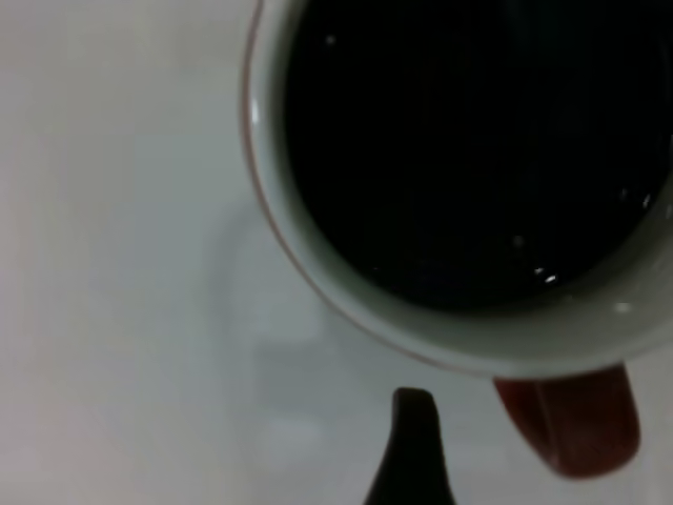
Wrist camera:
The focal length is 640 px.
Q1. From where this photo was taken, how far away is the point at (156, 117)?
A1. about 19.9 cm

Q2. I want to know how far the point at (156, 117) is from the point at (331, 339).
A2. about 9.1 cm

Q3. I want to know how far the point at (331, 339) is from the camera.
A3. about 21.7 cm

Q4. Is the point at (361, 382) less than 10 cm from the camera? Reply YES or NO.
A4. NO

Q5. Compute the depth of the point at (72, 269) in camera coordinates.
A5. about 20.6 cm

